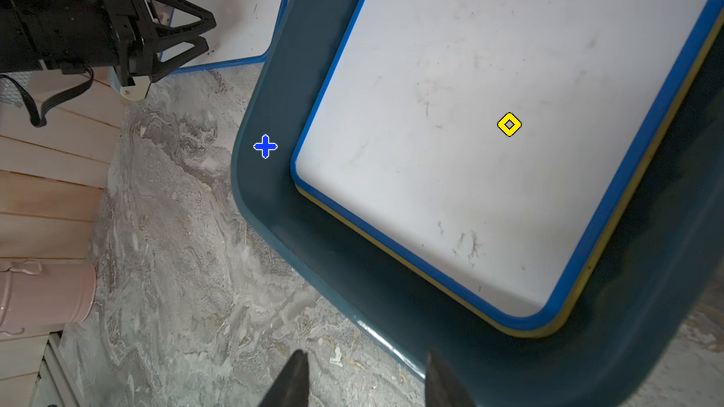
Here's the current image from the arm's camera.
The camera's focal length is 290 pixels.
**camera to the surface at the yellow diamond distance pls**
0.164 m

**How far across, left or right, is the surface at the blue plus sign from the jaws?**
Left: 0.084 m

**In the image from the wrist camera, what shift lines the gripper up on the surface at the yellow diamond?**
Right: 0.078 m, then up: 0.051 m

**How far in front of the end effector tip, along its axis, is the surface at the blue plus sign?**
0.163 m

